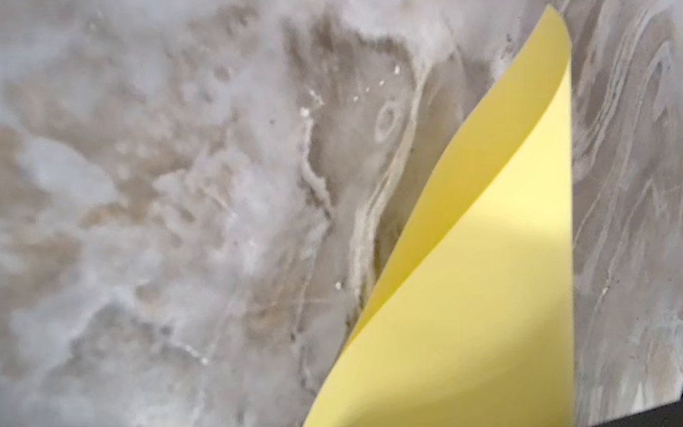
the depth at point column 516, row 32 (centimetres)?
14.1 centimetres
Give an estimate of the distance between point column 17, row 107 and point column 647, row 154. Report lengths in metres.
0.204 metres
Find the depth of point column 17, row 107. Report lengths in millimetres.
65 millimetres
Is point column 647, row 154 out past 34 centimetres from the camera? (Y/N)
N
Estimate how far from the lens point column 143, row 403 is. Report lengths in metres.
0.075 metres
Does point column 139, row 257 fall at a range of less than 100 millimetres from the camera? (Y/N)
Y
